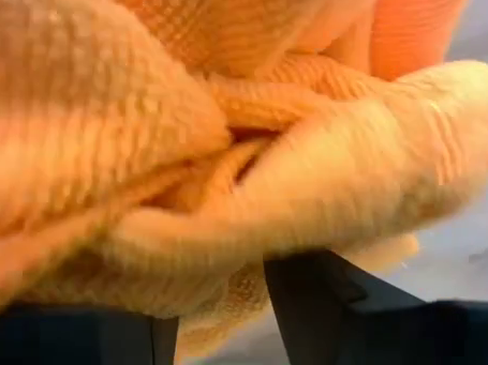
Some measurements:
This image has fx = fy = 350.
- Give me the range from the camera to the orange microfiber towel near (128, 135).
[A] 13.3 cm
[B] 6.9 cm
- B
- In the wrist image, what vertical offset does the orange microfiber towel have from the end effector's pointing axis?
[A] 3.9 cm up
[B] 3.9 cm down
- A
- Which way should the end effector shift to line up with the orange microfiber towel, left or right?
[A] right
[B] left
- B
